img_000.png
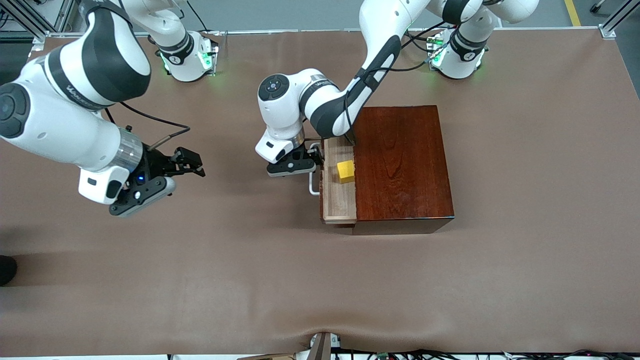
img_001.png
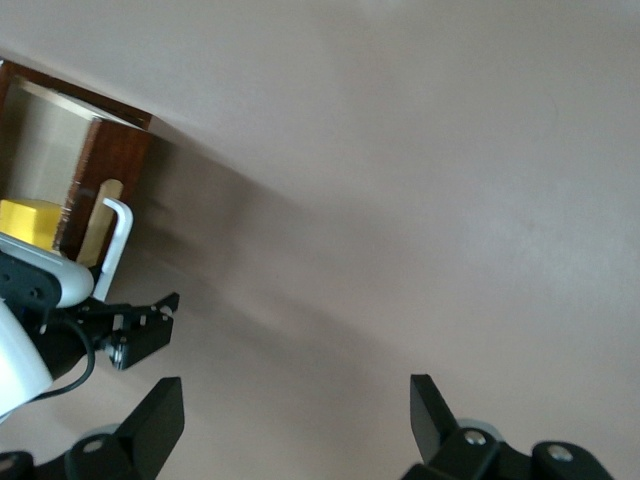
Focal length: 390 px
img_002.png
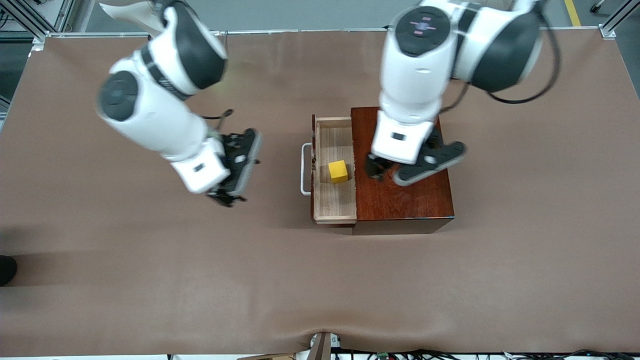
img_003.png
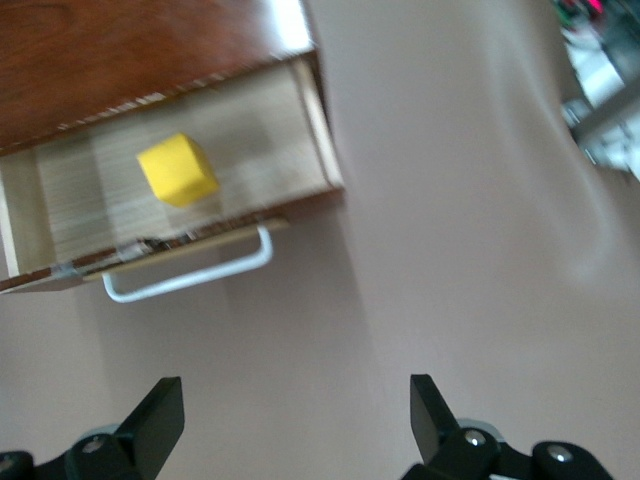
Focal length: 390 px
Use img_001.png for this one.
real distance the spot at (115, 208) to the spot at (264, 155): 205 mm
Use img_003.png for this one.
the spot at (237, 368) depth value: 488 mm
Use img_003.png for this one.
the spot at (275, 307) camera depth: 495 mm
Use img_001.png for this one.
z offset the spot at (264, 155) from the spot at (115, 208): 141 mm
